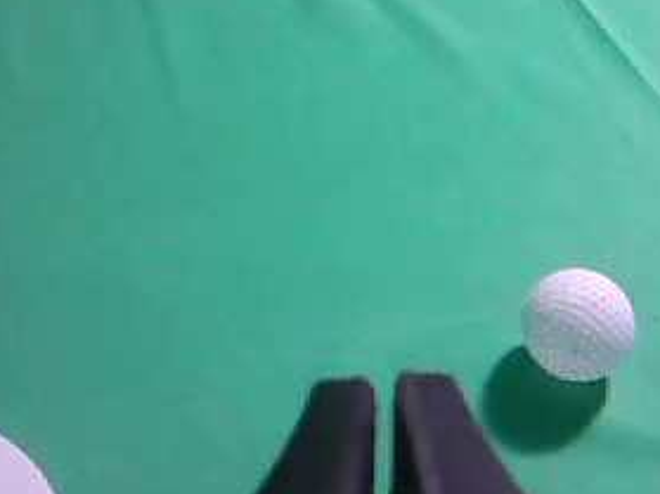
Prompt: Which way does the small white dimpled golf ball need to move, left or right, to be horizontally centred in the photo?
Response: left

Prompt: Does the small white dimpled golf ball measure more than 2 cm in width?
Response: yes

